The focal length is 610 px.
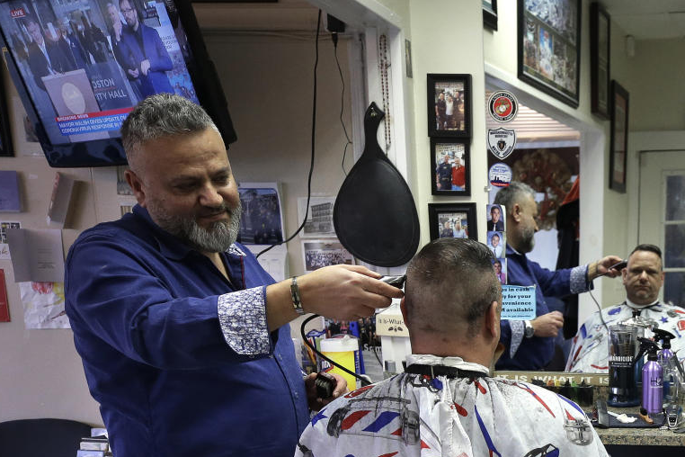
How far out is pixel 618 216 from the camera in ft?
7.25

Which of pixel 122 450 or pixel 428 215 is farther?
pixel 428 215

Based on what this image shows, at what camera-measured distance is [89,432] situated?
8.50 feet

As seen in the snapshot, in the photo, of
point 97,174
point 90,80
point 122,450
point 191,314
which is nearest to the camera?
point 191,314

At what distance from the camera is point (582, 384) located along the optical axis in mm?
2268

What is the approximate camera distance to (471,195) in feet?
7.41

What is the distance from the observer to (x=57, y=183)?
8.42ft

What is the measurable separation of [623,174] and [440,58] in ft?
2.54

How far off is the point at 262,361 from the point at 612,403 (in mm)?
1430

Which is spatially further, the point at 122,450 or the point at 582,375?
the point at 582,375

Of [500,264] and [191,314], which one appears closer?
[191,314]

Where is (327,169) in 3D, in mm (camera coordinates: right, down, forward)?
(-61, -239, 2462)

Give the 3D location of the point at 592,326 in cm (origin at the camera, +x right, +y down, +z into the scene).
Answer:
(93, 36, 228)

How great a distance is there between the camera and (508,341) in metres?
2.30

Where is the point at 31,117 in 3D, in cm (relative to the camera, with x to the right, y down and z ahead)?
(-119, -43, 228)

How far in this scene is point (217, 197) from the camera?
4.37ft

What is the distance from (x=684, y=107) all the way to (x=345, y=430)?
1707 millimetres

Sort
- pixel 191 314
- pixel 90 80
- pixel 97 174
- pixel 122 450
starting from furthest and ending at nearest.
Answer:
pixel 97 174 > pixel 90 80 > pixel 122 450 > pixel 191 314

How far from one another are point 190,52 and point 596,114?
1444 mm

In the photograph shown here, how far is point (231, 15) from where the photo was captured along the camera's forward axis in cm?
240

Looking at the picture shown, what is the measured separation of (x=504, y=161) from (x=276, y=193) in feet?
2.95

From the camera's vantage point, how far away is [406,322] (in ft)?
4.13

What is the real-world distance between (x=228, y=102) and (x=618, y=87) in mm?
1475
